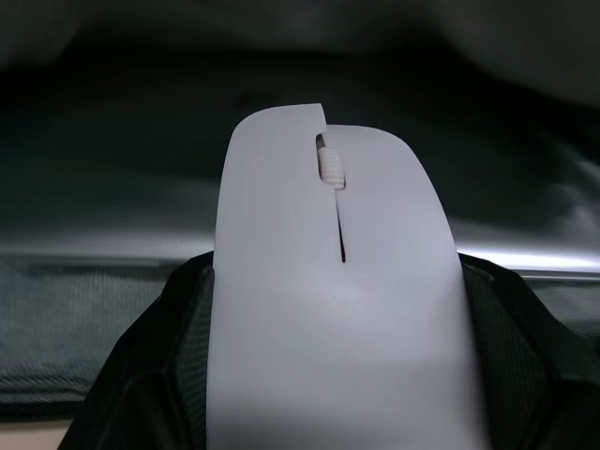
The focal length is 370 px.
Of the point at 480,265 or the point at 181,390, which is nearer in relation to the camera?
the point at 181,390

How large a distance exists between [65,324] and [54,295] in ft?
0.037

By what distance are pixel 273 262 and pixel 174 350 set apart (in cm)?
2.8

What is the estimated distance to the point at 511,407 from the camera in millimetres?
64

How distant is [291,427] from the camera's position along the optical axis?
67 mm

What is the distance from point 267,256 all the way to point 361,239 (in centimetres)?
2.2

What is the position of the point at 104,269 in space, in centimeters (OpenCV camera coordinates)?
(-6.9, 1.6, 13.0)

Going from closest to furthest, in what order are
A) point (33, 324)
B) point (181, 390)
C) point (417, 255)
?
point (181, 390) → point (417, 255) → point (33, 324)

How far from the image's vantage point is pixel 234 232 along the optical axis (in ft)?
0.282

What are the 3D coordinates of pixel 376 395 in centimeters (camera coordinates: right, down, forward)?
(1.5, 3.2, 6.9)

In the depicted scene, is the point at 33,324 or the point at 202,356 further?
the point at 33,324

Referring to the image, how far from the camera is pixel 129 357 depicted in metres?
0.061

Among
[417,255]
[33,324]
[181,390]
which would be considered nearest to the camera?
[181,390]

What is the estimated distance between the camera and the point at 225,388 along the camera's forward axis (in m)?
0.069

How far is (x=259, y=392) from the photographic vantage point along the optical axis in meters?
0.069

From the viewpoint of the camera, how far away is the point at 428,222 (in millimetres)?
89

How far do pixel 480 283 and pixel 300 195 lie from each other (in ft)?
0.147

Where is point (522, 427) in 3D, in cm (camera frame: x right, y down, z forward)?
(3.9, 3.5, 6.2)

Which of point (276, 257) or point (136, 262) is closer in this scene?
point (276, 257)

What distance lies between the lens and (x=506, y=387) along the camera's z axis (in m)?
0.066

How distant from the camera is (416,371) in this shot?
0.071 m

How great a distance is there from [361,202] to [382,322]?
3.0 centimetres

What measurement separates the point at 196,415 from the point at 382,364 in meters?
0.035
